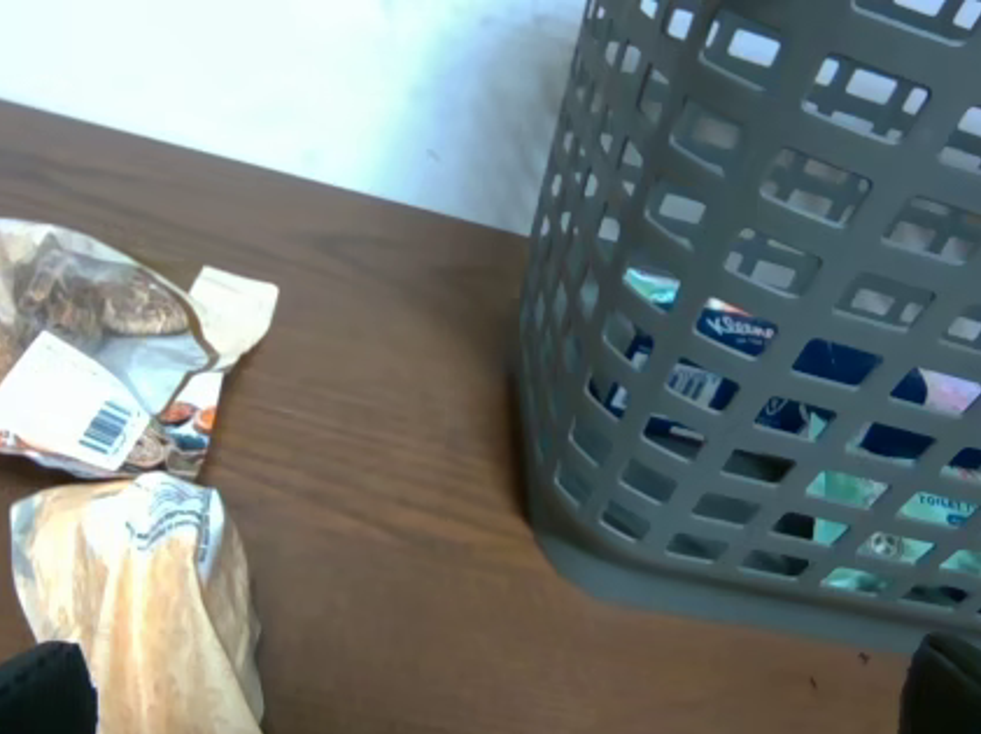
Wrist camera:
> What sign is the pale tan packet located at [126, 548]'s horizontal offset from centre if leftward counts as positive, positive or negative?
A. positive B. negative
A.
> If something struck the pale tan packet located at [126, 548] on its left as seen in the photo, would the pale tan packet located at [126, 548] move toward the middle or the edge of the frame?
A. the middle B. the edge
A.
